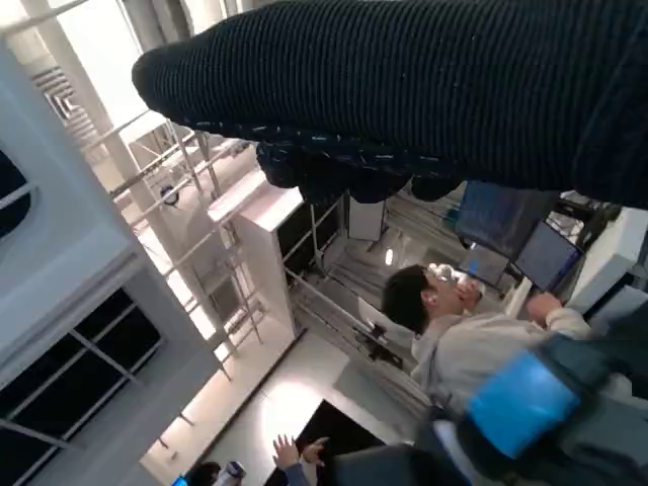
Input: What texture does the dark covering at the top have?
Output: Fine parallel ribs
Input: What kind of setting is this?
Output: It looks like an indoor workspace or lab with white metal frames and computer screens.
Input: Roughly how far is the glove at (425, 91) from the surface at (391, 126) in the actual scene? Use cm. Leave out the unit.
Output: 0.8
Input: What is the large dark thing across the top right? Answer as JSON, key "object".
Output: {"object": "ribbed glove-like robot hand"}
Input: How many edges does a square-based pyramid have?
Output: Eight edges
